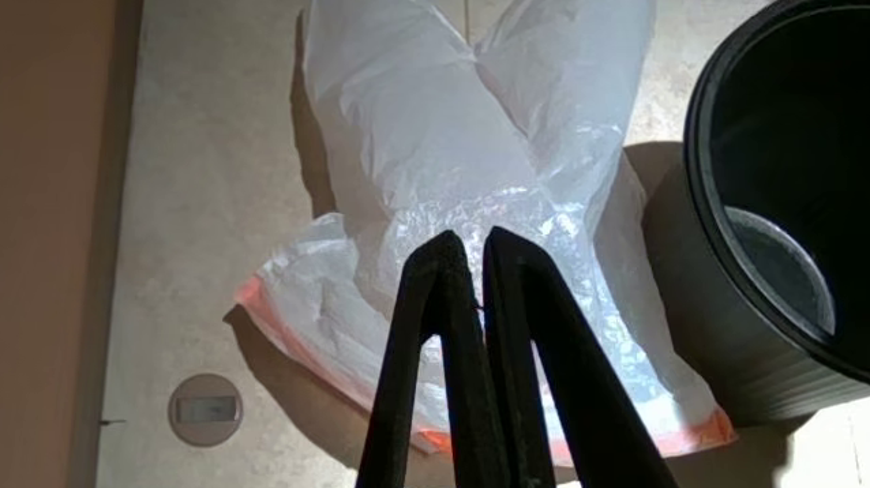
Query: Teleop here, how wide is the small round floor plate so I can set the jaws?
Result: 6.3 centimetres
